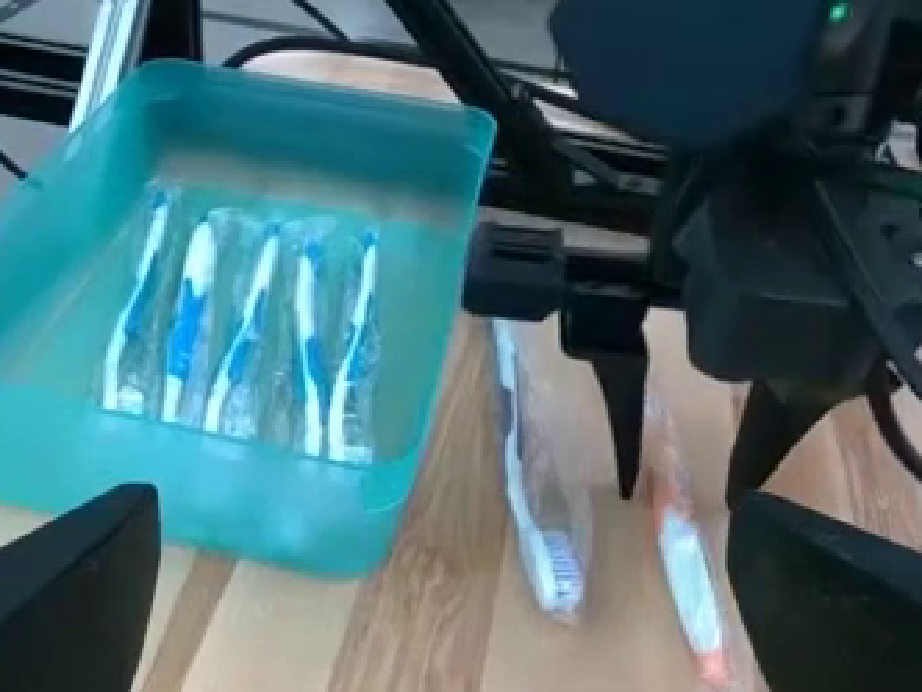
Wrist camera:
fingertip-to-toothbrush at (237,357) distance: 280 millimetres
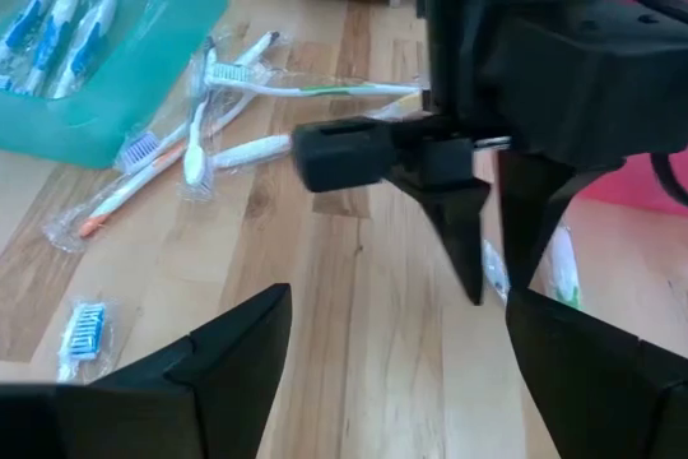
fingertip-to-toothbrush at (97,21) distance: 383 millimetres
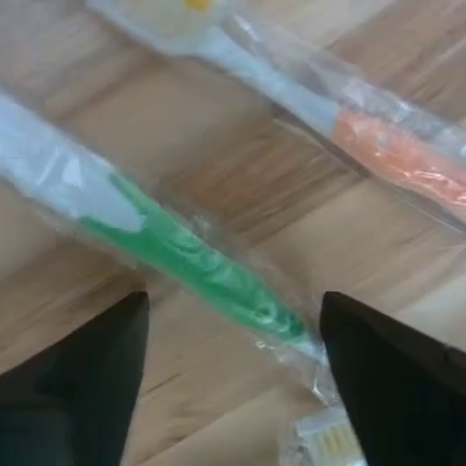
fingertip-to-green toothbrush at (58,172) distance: 56 millimetres
